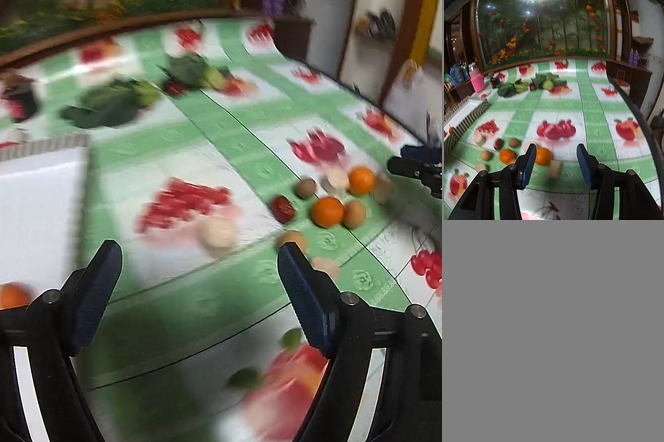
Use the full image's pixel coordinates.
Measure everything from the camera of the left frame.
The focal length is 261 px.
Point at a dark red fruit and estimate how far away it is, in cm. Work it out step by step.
Pixel: (283, 207)
Edge pixels: (272, 197), (291, 221)
Apparent size = √((291 - 272)² + (221 - 197)²) = 31 px
Actual size ≈ 2.8 cm
Depth = focal length · actual size / apparent size = 261 · 2.8 / 31 = 23.6 cm
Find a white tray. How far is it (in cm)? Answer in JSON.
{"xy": [12, 202], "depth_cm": 23.4}
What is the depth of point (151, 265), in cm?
19.7
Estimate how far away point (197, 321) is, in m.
0.167
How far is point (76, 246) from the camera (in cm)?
17.4
